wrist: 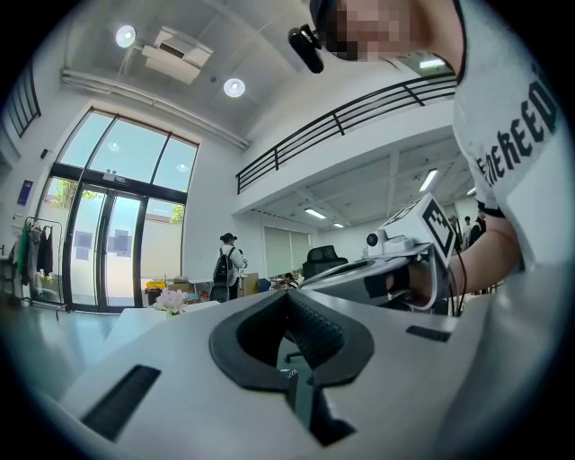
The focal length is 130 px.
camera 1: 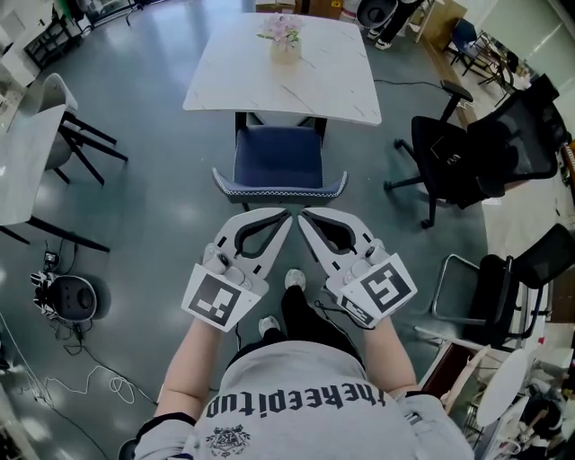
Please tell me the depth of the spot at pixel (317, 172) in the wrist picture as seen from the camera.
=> 2.2 m
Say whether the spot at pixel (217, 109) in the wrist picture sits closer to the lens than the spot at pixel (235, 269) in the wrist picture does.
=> no
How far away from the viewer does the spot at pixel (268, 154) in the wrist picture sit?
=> 3.2 m
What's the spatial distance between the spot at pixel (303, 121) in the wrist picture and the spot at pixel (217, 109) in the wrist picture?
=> 2.7 m
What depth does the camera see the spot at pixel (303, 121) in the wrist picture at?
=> 2.6 m
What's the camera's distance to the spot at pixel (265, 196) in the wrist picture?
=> 2.9 m
